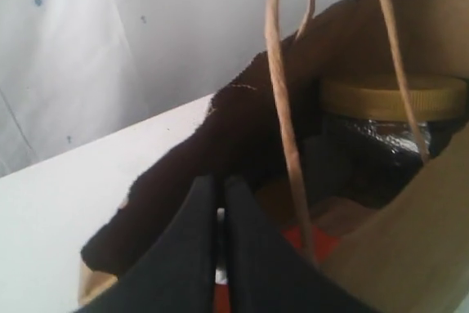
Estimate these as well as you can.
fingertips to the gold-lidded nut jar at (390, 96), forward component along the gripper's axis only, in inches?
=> about 5.1 in
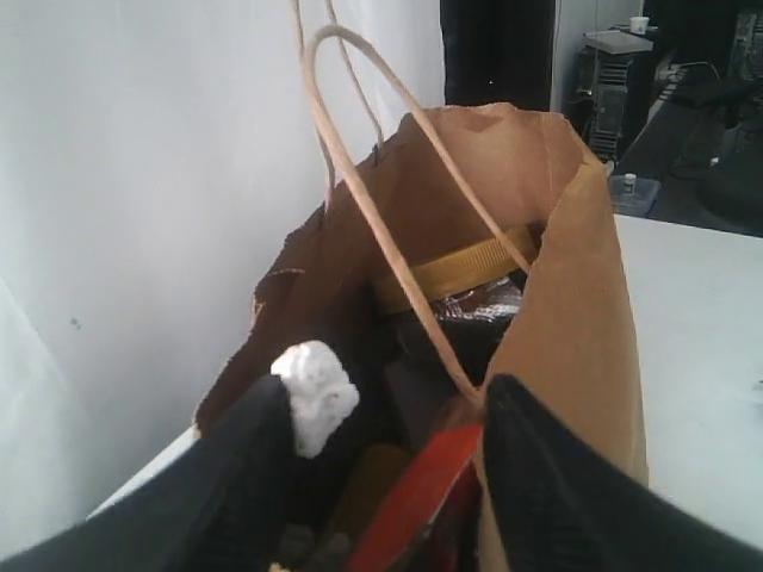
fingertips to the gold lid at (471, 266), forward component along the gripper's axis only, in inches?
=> about 6.8 in
